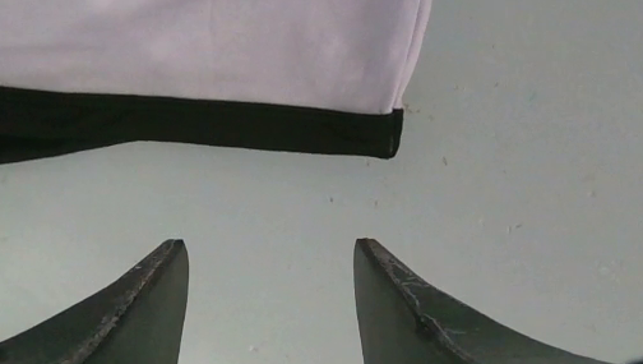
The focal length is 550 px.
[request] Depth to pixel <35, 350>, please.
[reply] About 74 mm from the camera.
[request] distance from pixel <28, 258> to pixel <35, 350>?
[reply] 165 mm or so.
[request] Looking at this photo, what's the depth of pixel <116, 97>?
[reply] That's 213 mm.
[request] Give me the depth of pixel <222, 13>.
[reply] It's 222 mm away.
